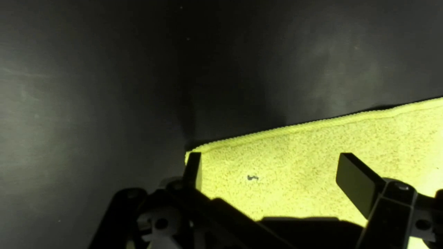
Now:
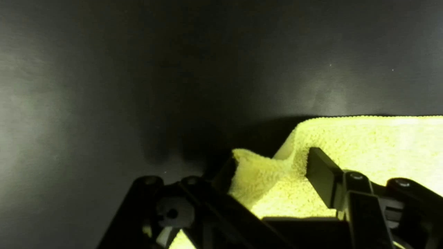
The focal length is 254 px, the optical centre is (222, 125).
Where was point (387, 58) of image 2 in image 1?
[380, 58]
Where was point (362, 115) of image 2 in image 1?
[361, 112]
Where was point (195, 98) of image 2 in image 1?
[213, 123]
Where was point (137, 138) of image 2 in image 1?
[171, 162]
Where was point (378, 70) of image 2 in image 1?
[373, 70]
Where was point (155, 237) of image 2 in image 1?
on the gripper
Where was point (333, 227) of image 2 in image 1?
on the gripper
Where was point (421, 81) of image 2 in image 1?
[415, 71]
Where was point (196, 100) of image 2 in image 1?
[214, 125]
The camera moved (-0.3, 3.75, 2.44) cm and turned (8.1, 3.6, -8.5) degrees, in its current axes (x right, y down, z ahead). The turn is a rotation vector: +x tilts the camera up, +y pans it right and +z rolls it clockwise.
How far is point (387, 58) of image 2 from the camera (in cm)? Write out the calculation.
Same point in image 1: (380, 58)
Lens distortion: small
Corrected for the turn = (380, 58) rotated by (-8.1, -3.6, 8.5) degrees = (361, 118)
Shift in y = 118 − 58 = 60 px
Pixels from centre = 118 − 125 = -7 px
Depth = (focal length × move down − pixels from centre × move ahead) ÷ shift = (254 × 3.75 − (-7) × 2.44) ÷ 60 = (952.5 − (-17.08)) ÷ 60 = 969.58 ÷ 60 = 16.2 cm
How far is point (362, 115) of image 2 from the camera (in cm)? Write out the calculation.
Same point in image 1: (361, 112)
Lens distortion: small
Corrected for the turn = (361, 112) rotated by (-8.1, -3.6, 8.5) degrees = (340, 167)
Shift in y = 167 − 115 = 52 px
Pixels from centre = 167 − 125 = 42 px
Depth = (focal length × move down − pixels from centre × move ahead) ÷ shift = (254 × 3.75 − 42 × 2.44) ÷ 52 = (952.5 − 102.48) ÷ 52 = 850.02 ÷ 52 = 16.3 cm
